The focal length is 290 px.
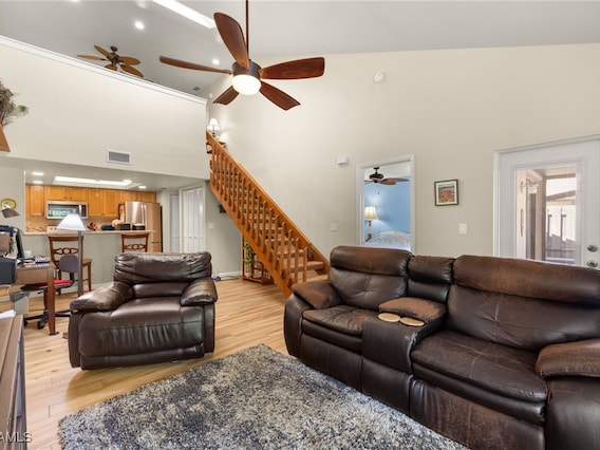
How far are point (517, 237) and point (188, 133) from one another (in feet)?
16.3

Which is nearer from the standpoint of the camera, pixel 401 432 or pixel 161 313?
pixel 401 432

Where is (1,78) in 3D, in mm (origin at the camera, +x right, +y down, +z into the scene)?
(-3502, -1717, 3329)

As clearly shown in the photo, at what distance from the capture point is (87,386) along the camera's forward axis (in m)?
2.17

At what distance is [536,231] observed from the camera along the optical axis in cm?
295

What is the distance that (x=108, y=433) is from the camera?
1662 millimetres

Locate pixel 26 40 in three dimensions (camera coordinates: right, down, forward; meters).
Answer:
(-4.87, -3.29, 5.07)

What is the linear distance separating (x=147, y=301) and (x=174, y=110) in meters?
3.45

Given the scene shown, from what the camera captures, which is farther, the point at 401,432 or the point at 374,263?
the point at 374,263

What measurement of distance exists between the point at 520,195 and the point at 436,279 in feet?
5.07

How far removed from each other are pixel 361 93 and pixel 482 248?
2.60 m

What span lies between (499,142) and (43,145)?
5388mm

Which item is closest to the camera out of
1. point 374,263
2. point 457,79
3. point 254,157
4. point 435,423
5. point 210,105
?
point 435,423

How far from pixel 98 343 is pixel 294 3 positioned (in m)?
4.00

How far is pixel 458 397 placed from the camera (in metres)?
1.62

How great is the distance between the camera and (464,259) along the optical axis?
90.3 inches

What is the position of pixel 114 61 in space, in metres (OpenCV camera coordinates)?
(-3.05, -2.68, 4.68)

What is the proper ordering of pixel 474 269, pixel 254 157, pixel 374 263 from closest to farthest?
pixel 474 269, pixel 374 263, pixel 254 157

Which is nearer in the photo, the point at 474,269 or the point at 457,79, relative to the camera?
the point at 474,269

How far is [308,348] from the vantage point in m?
2.41

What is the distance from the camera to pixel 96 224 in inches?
288

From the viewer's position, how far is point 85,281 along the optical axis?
4652mm

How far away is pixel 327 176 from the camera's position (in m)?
4.64
